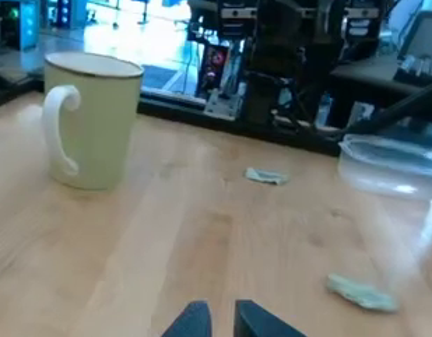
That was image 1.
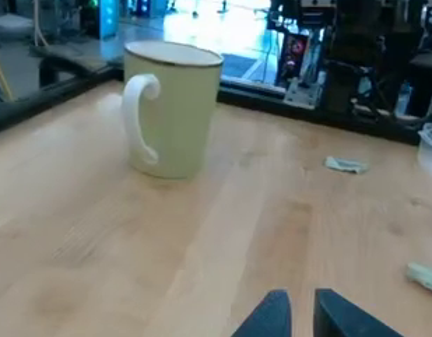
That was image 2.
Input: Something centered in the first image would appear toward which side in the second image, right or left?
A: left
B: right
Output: B
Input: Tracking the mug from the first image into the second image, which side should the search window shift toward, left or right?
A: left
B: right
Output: B
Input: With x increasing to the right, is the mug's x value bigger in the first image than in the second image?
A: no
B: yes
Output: A
